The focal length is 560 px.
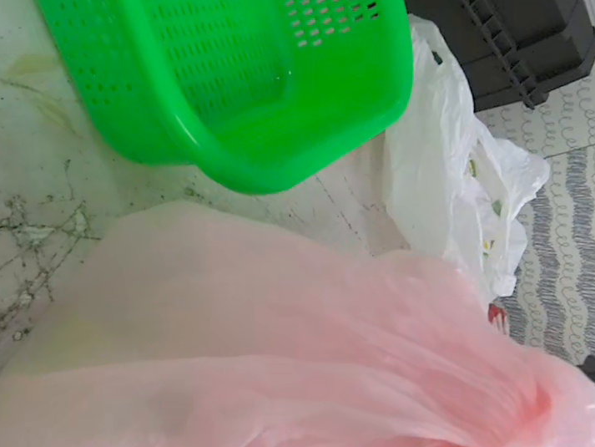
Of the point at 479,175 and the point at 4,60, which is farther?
the point at 479,175

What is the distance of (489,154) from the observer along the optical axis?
596 mm

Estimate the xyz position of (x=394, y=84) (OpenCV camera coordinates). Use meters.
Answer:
(0.072, -0.092, 0.422)

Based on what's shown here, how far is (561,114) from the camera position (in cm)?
79.5

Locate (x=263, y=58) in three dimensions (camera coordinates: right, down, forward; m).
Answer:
(-0.024, -0.114, 0.448)

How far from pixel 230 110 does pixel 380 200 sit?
0.681 feet

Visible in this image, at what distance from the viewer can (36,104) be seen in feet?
0.99

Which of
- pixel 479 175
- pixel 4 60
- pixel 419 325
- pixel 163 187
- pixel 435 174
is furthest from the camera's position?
pixel 479 175

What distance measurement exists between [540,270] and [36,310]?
0.71 meters

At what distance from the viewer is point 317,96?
44.5 centimetres

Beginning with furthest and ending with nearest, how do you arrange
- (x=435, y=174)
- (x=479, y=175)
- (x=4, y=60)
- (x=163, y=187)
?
1. (x=479, y=175)
2. (x=435, y=174)
3. (x=163, y=187)
4. (x=4, y=60)

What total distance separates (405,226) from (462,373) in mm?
373

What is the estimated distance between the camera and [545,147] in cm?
80.7

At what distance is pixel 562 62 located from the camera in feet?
2.11

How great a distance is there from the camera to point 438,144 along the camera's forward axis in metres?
0.48

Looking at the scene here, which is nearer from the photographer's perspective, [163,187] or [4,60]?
[4,60]

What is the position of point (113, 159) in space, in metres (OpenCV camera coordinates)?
(-0.102, -0.031, 0.331)

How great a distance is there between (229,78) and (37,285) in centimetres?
19.7

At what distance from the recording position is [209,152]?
25.6 cm

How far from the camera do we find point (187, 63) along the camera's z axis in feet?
1.27

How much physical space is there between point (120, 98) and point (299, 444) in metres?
0.20

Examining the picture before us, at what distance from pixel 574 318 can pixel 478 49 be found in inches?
15.21
